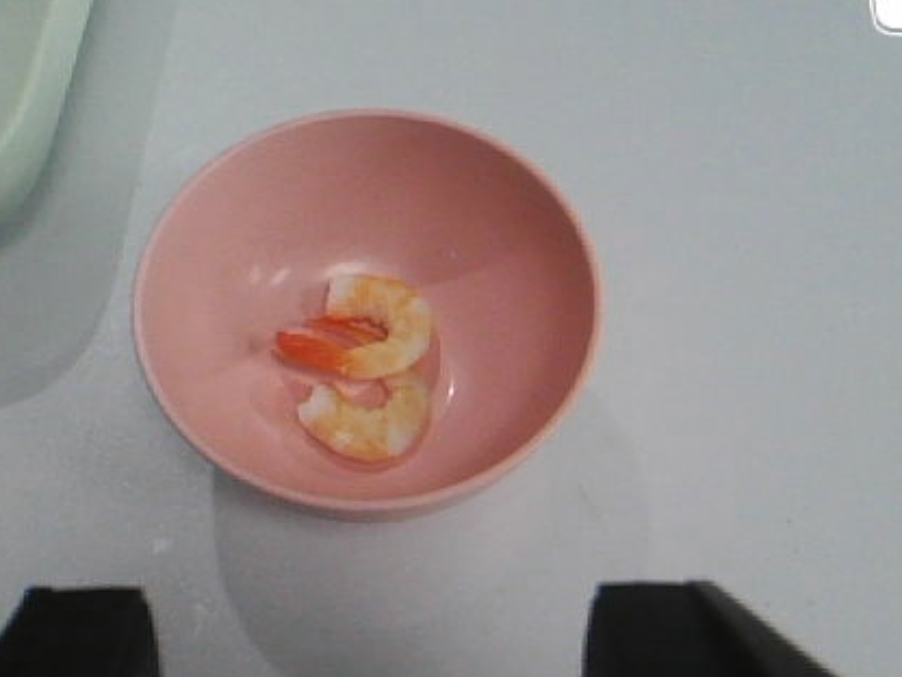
In the image, should the orange-pink shrimp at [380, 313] move up or down to reach the pink bowl at [408, 196]?
a. up
b. down
a. up
Is the orange-pink shrimp under 10 centimetres wide?
a. No
b. Yes
b. Yes
